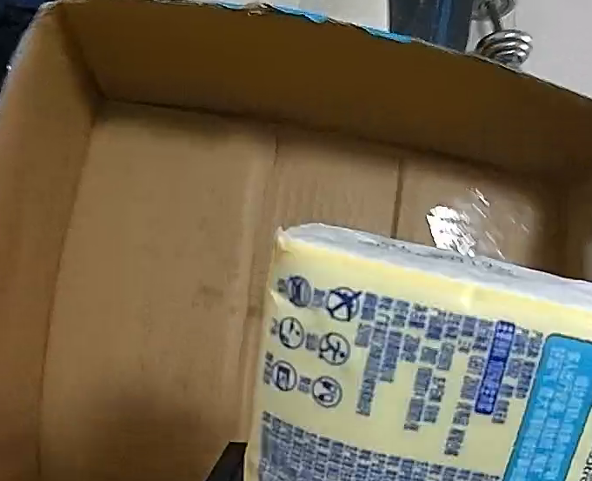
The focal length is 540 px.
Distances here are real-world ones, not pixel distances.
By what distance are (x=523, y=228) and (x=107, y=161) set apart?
24.5cm

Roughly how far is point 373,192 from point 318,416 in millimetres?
230

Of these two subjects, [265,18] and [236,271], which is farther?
[236,271]

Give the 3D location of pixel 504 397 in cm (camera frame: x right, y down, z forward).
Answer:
(2.9, 2.2, 6.8)

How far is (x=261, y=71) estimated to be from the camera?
0.248 metres

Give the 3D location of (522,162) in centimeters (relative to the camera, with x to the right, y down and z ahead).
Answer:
(12.8, -4.7, 28.5)

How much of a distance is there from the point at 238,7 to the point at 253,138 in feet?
0.332

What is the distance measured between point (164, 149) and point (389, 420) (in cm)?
24.8

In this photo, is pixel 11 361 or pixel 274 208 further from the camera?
pixel 274 208

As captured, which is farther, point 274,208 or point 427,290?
point 274,208

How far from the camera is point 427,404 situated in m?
0.071

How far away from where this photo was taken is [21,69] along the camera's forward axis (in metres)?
0.197

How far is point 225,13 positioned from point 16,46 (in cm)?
54.6

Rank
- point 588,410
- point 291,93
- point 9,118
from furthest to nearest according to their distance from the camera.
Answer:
1. point 291,93
2. point 9,118
3. point 588,410

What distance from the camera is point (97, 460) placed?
0.254 meters

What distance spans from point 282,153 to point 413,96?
0.271 ft

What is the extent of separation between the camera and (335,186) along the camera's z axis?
294 mm

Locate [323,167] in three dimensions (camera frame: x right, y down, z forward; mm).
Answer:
(15, -41, 296)

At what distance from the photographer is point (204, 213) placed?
0.940 feet

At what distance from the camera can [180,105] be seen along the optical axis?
0.288 m

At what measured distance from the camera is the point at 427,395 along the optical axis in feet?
0.232

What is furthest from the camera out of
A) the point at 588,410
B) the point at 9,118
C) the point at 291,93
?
the point at 291,93

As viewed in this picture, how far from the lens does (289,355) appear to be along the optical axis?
0.075 m
